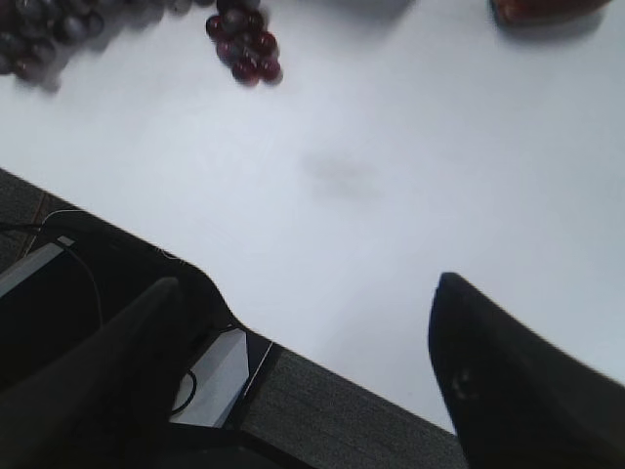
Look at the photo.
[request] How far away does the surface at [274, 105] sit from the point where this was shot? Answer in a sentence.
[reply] Relative to the camera, the surface at [274, 105] sits at a depth of 364 millimetres.
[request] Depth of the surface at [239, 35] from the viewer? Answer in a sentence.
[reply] The surface at [239, 35] has a depth from the camera of 348 millimetres.
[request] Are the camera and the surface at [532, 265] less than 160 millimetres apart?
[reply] no
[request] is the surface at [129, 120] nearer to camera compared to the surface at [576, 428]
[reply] no
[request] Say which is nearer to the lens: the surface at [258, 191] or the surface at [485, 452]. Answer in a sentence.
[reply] Comparing the surface at [258, 191] with the surface at [485, 452], the nearer to the camera is the surface at [485, 452].
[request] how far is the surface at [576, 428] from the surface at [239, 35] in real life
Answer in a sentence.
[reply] The Euclidean distance from the surface at [239, 35] to the surface at [576, 428] measures 339 millimetres.
